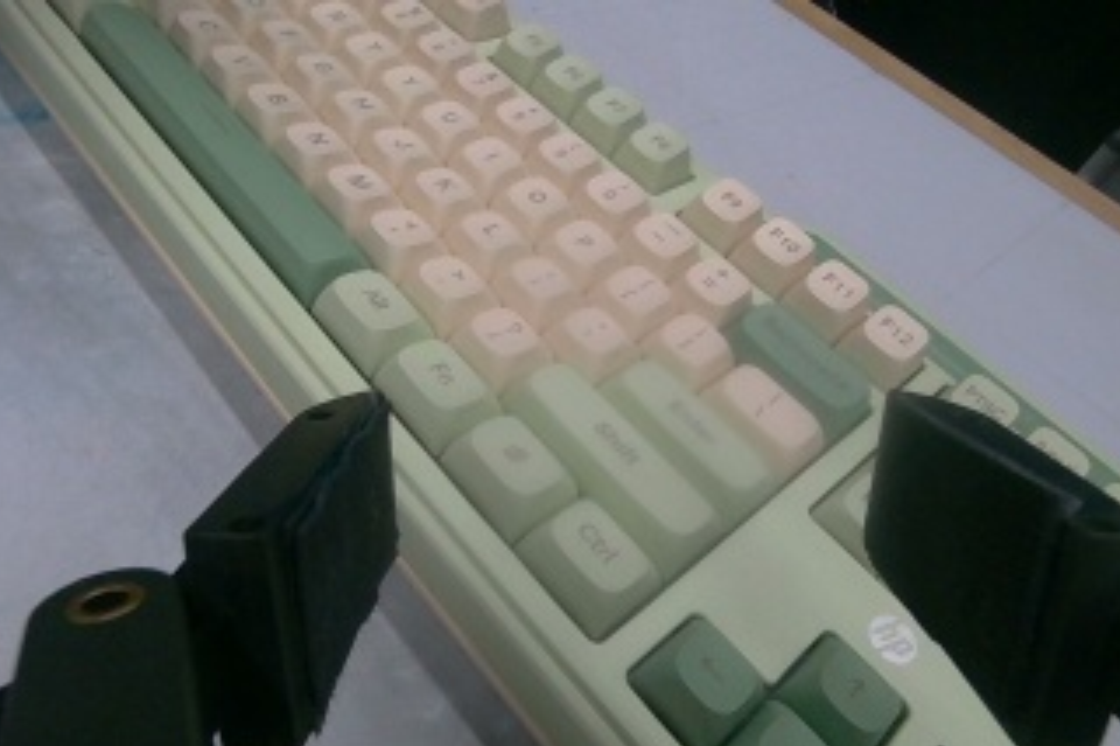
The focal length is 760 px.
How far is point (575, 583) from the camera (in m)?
0.14
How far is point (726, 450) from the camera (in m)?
0.16
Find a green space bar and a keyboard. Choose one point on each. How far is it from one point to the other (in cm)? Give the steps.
Green space bar: pixel (309, 250), depth ≈ 16.6 cm
Keyboard: pixel (453, 236), depth ≈ 18.5 cm
Difference across the image ≈ 2.9 cm
Depth difference = 18.5 - 16.6 = 1.9 cm
Distance = √(difference across the image² + depth difference²) = √(2.9² + 1.9²) = 3.5 cm
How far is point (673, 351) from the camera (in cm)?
17.5
